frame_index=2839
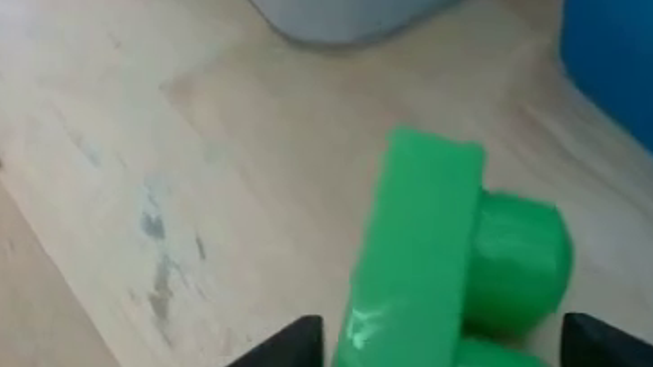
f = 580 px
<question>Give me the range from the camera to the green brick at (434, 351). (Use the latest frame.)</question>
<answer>I'd estimate 3.5 in.</answer>
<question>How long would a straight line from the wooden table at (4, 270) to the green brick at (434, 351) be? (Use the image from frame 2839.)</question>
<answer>About 4.2 in, straight-line.</answer>
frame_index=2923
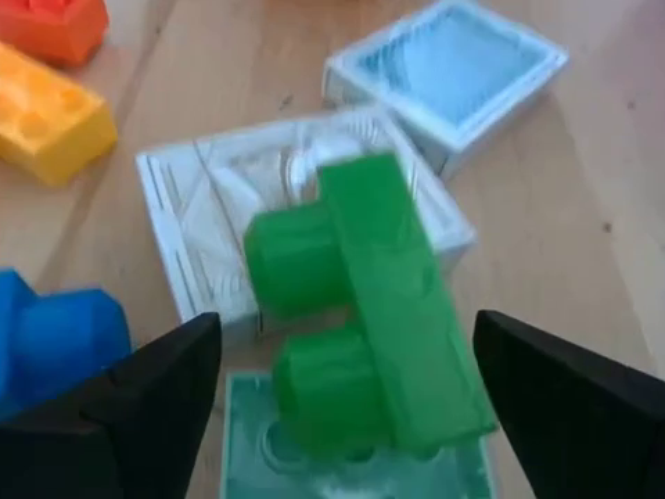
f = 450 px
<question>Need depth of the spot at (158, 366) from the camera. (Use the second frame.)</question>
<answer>I'd say 2.9 in.</answer>
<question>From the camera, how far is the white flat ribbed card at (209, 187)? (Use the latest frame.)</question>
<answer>5.3 in.</answer>
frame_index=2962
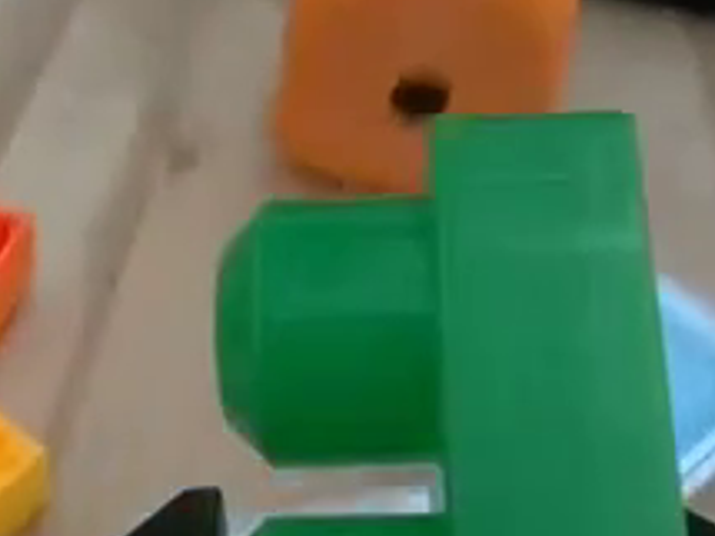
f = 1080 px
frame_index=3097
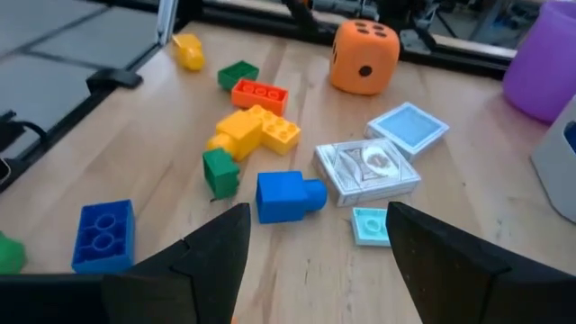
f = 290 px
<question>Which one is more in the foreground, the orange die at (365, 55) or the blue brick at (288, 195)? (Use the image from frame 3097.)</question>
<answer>That's the blue brick.</answer>
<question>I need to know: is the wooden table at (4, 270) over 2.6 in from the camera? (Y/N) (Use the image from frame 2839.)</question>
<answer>Y.</answer>
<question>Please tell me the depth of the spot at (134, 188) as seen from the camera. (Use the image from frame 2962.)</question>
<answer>Roughly 12.7 in from the viewpoint.</answer>
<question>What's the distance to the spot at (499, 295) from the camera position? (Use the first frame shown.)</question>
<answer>4.0 in.</answer>
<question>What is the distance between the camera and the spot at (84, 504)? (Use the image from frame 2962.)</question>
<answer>Somewhere near 9.5 in.</answer>
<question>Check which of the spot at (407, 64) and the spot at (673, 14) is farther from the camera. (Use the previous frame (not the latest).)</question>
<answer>the spot at (673, 14)</answer>
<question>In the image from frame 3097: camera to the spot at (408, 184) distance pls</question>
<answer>It's 11.1 in away.</answer>
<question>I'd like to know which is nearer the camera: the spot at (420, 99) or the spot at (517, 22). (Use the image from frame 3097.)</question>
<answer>The spot at (420, 99), by the look of it.</answer>
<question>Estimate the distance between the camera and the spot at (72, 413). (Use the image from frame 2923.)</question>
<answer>That's 2.2 in.</answer>
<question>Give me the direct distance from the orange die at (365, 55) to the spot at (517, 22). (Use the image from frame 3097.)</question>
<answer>The distance is about 129.9 in.</answer>
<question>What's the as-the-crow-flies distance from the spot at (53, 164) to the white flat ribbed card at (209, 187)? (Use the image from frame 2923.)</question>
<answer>The distance is about 2.3 in.</answer>
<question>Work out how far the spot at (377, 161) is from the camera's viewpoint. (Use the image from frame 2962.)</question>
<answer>About 12.9 in.</answer>
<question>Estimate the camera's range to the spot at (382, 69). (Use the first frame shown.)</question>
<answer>Somewhere near 6.5 in.</answer>
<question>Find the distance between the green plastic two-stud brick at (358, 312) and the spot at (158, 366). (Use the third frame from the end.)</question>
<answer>Just about 1.6 in.</answer>
